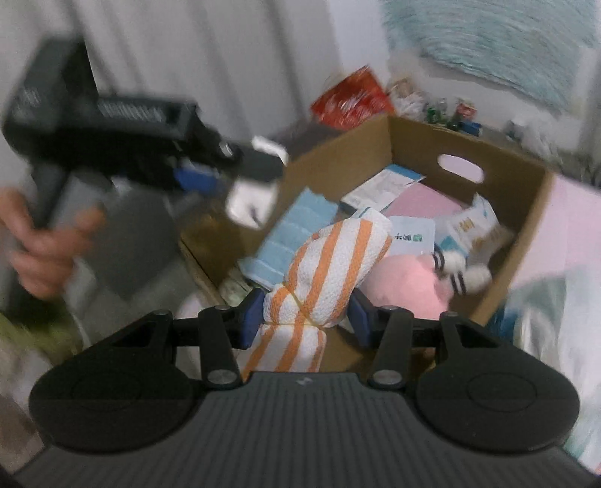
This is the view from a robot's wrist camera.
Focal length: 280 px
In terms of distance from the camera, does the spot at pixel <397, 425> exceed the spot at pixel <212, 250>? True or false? False.
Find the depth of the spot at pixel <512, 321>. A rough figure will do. Approximately 19 cm.
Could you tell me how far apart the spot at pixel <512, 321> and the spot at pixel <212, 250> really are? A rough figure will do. Approximately 34 cm.
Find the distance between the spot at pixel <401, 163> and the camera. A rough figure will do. Approximately 48 cm.
